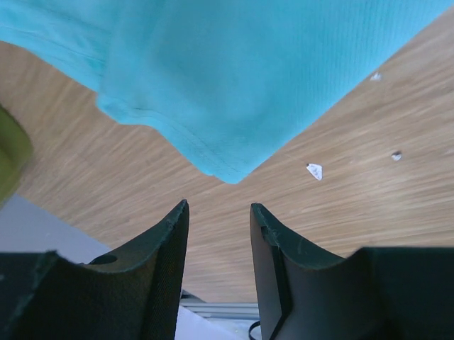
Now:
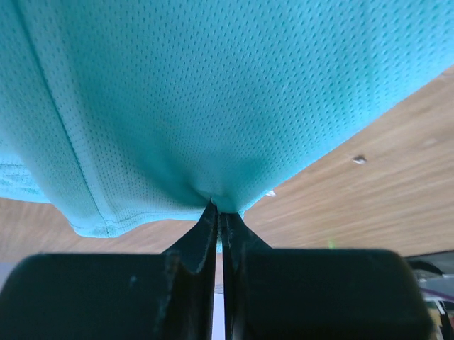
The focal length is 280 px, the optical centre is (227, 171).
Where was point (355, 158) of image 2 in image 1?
[393, 153]
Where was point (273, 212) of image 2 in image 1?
[309, 201]
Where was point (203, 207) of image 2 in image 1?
moved
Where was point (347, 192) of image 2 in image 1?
[377, 191]
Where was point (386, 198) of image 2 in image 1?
[406, 208]
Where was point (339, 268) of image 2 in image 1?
on the gripper
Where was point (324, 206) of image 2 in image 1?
[353, 204]
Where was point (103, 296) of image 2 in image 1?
on the gripper
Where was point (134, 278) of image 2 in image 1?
on the gripper
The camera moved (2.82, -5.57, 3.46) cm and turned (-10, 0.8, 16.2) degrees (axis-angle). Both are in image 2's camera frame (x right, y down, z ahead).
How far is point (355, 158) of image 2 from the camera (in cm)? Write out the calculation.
Same point in image 1: (393, 153)
Lens distortion: small
Corrected for the turn = (393, 153) rotated by (10, -0.8, -16.2) degrees = (376, 57)
Shift in y = 57 - 158 = -101 px
Pixels from centre = 57 - 171 = -114 px
Depth = (focal length * move down - pixels from centre * move ahead) / shift = (280 * (-5.57) - (-114) * 3.46) / (-101) = (-1559.6 - (-394.44)) / (-101) = -1165.16 / (-101) = 11.5 cm
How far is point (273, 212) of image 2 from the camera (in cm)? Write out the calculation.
Same point in image 1: (309, 201)
Lens distortion: small
Corrected for the turn = (309, 201) rotated by (10, -0.8, -16.2) degrees = (303, 129)
Shift in y = 129 - 212 = -83 px
Pixels from centre = 129 - 171 = -42 px
Depth = (focal length * move down - pixels from centre * move ahead) / shift = (280 * (-5.57) - (-42) * 3.46) / (-83) = (-1559.6 - (-145.32)) / (-83) = -1414.28 / (-83) = 17.0 cm
